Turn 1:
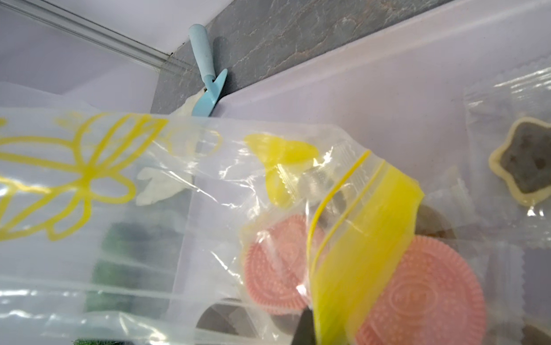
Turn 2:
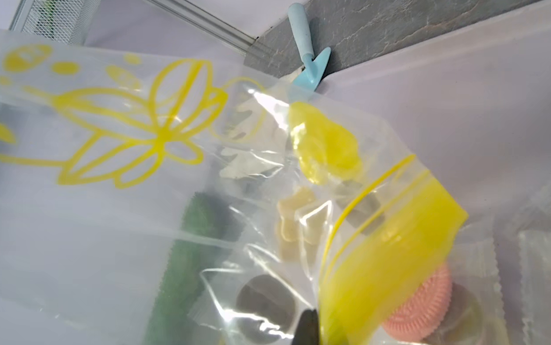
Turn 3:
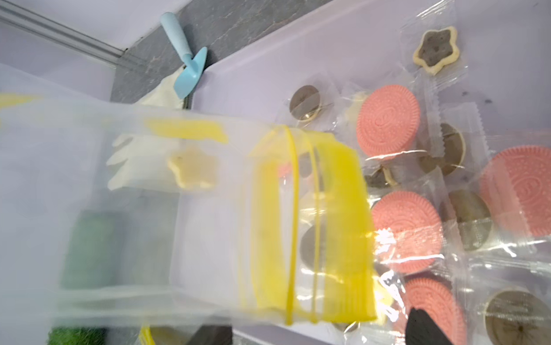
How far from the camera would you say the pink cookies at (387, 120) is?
Roughly 18.8 cm

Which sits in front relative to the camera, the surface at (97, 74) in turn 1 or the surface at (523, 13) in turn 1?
The surface at (523, 13) in turn 1

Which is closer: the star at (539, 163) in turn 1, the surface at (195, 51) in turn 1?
The star at (539, 163) in turn 1

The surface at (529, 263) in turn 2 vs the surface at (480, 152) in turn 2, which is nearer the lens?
The surface at (529, 263) in turn 2

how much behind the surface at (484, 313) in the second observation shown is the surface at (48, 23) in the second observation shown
Roughly 36.8 cm

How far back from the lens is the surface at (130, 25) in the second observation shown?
Roughly 66.6 cm

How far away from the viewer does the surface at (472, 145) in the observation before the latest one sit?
Roughly 15.2 cm

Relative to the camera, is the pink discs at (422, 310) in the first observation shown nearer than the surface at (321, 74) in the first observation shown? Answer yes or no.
Yes

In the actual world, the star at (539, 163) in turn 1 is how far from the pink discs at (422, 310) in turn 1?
Roughly 6.4 cm

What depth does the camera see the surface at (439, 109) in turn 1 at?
Roughly 13.1 cm

